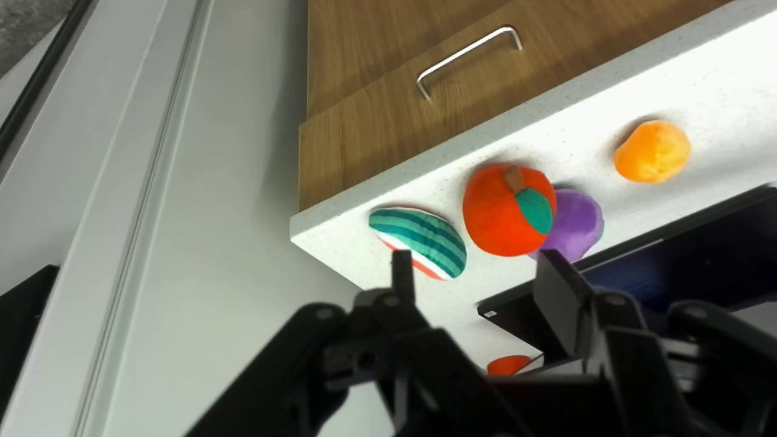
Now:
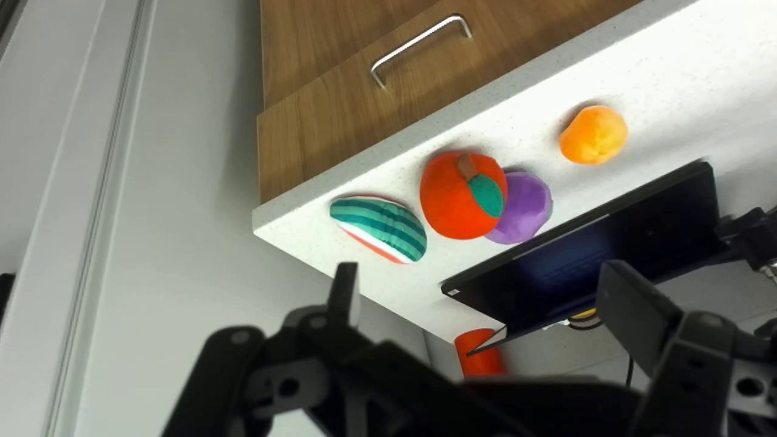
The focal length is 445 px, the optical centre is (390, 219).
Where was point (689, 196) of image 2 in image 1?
[753, 224]
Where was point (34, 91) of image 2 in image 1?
[91, 95]
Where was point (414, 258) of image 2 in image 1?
[453, 275]
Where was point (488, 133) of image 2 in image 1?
[538, 147]
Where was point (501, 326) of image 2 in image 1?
[538, 354]
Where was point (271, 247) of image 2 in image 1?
[307, 256]
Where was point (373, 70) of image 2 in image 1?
[418, 82]
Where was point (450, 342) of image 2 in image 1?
[482, 367]
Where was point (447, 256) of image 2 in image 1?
[485, 275]
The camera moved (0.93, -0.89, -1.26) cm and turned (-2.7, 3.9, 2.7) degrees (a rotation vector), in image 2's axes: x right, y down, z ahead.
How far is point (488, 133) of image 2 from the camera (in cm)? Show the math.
Match in image 1: (538, 147)
Lens distortion: small
Without the rotation = (538, 147) rotated by (2.7, -3.9, -2.7) degrees = (502, 121)
Parallax in x = 502 - 488 = 14 px
Pixels from centre = 502 - 390 = 112 px
Depth = (focal length × move right - pixels from centre × move ahead) / parallax = (445 × 0.93 - 112 × (-1.26)) / 14 = (413.85 - (-141.12)) / 14 = 554.97 / 14 = 39.6 cm
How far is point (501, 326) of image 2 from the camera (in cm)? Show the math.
Match in image 1: (538, 354)
Lens distortion: small
Without the rotation = (538, 354) rotated by (2.7, -3.9, -2.7) degrees = (509, 323)
Parallax in x = 509 - 501 = 8 px, too small to triangulate
Depth ≈ 79.7 cm
